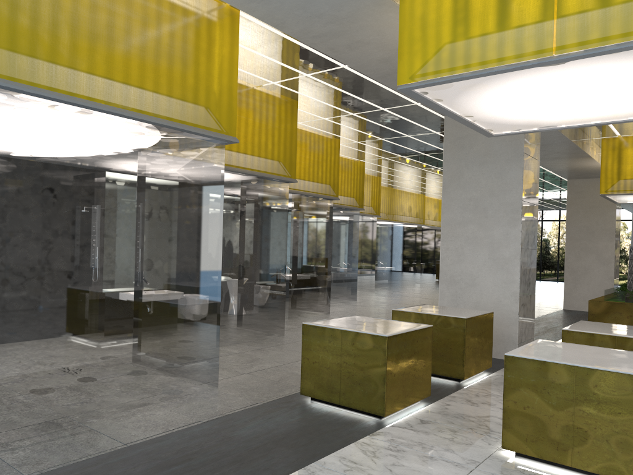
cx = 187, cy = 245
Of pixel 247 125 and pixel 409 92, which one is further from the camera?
pixel 247 125

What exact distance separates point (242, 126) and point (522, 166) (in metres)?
5.91

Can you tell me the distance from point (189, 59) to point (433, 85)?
3277mm

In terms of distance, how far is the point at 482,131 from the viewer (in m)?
8.14

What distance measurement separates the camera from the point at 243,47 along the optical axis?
9785mm

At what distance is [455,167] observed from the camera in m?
12.0

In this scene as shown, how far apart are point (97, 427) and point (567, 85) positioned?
6.66 meters

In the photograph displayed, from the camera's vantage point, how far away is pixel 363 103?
43.5ft

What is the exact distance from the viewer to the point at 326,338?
24.4 feet

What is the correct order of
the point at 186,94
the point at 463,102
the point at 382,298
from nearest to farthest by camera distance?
1. the point at 463,102
2. the point at 186,94
3. the point at 382,298

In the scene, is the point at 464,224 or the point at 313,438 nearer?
the point at 313,438

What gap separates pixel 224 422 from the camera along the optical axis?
6693 millimetres

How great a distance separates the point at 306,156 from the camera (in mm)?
16366

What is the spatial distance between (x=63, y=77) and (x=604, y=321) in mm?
18326

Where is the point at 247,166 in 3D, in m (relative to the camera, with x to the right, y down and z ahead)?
(1.34, -1.79, 11.90)

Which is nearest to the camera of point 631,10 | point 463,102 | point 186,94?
point 631,10

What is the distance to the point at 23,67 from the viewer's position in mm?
5756

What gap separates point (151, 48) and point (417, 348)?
5.55m

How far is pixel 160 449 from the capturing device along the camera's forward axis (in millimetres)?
5772

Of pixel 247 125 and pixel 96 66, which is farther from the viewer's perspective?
pixel 247 125

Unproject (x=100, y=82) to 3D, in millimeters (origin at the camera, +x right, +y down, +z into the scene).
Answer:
(-1070, -1997, 6467)

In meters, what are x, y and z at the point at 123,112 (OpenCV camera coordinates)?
(-0.82, -1.69, 6.68)

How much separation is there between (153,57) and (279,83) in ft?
18.0
